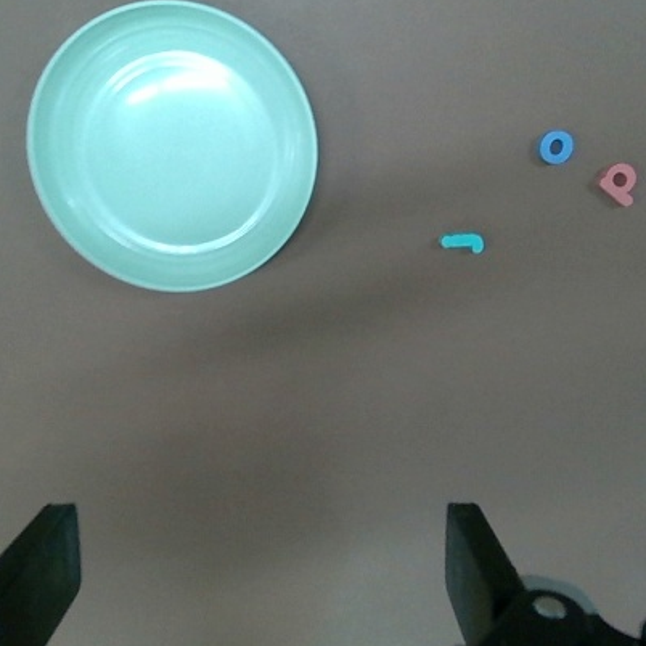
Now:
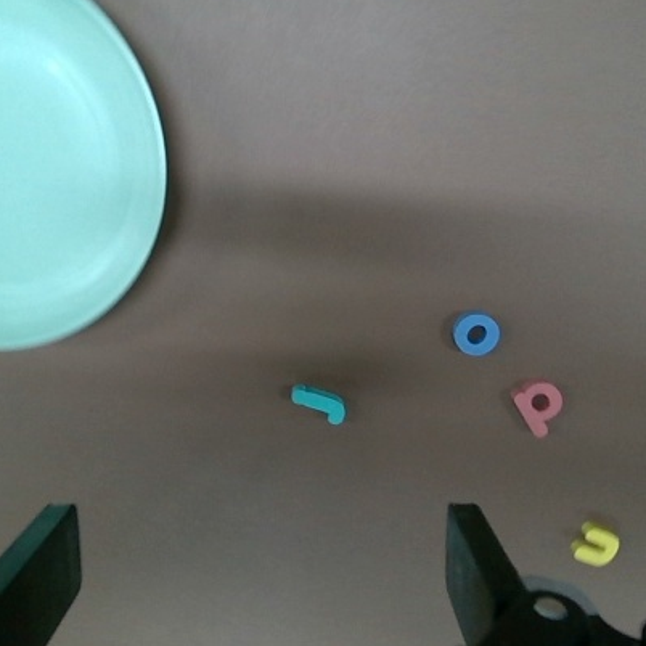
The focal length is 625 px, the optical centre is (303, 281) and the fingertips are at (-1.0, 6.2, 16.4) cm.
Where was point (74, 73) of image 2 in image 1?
[224, 70]
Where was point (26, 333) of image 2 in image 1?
[244, 266]
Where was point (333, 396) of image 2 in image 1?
[470, 232]
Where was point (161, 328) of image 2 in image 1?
[333, 229]
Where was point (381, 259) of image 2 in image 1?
[470, 118]
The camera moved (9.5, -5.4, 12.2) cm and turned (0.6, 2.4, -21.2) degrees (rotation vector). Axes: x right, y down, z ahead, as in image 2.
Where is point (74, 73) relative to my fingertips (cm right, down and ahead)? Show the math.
In image 1: (224, 70)
Lens distortion: small
With the camera's turn undone = (224, 70) rotated by (-0.6, -2.4, 21.2) degrees = (279, 57)
Parallax in x = 279 − 74 = 205 px
Pixels from centre = 279 − 303 = -24 px
Depth = (focal length × move right − pixels from centre × move ahead) / parallax = (625 × 9.5 − (-24) × 12.2) / 205 = (5937.5 − (-292.8)) / 205 = 6230.3 / 205 = 30.4 cm
Right of the camera = (x − centre x) × depth / focal length = (74 − 303) × 30.4 / 625 = -11.1 cm
Down from the camera = (y − centre y) × depth / focal length = (73 − 281) × 30.4 / 625 = -10.1 cm
From the fingertips = (right, down, depth) − fingertips = (-11.1, -10.1, 30.4) − (-1.0, 6.2, 16.4) = (-10.1, -16.3, 14.0) cm
Between the fingers? no
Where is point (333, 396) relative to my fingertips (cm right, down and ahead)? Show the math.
In image 1: (470, 232)
Lens distortion: small
With the camera's turn undone = (470, 232) rotated by (-0.6, -2.4, 21.2) degrees = (448, 297)
Parallax in x = 448 − 333 = 115 px
Pixels from centre = 448 − 303 = 145 px
Depth = (focal length × move right − pixels from centre × move ahead) / parallax = (625 × 9.5 − 145 × 12.2) / 115 = (5937.5 − 1769) / 115 = 4168.5 / 115 = 36.2 cm
Right of the camera = (x − centre x) × depth / focal length = (333 − 303) × 36.2 / 625 = 1.7 cm
Down from the camera = (y − centre y) × depth / focal length = (396 − 281) × 36.2 / 625 = 6.7 cm
From the fingertips = (right, down, depth) − fingertips = (1.7, 6.7, 36.2) − (-1.0, 6.2, 16.4) = (2.7, 0.5, 19.8) cm
Between the fingers? no
